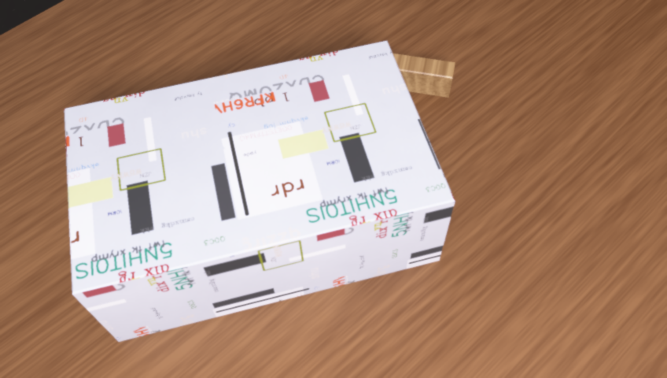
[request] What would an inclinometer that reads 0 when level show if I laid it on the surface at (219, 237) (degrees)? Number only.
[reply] 0
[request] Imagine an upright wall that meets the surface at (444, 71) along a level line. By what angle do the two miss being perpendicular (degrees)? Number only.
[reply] 0
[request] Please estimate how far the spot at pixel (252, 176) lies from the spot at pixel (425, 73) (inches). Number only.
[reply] 6.8
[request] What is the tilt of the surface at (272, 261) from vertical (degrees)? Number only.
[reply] 0
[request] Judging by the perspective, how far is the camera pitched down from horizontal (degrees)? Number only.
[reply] 58
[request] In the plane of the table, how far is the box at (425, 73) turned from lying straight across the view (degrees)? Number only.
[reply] 13
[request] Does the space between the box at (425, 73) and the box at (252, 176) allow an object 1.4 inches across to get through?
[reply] No
